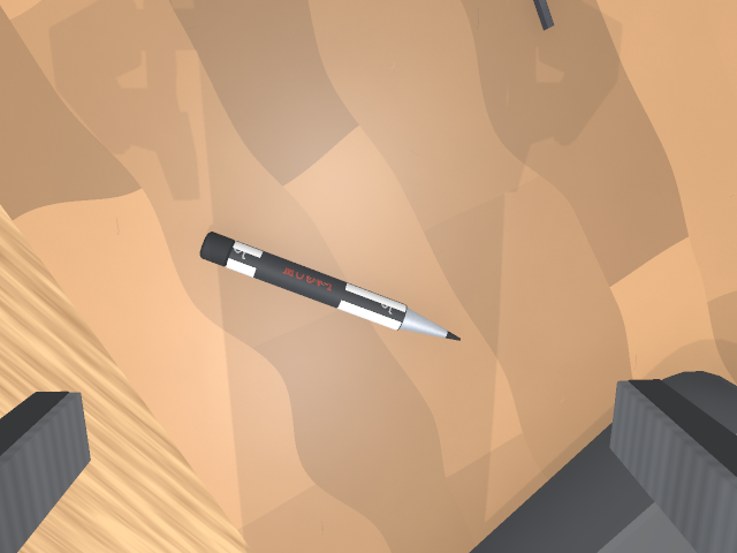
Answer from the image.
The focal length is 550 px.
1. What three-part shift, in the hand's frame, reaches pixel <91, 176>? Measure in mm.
left by 96, up by 39, forward by 112
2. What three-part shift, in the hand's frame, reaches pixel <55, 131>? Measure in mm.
left by 106, up by 55, forward by 112
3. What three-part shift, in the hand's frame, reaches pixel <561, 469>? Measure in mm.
right by 92, down by 89, forward by 115
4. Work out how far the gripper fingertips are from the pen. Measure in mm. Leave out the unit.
104
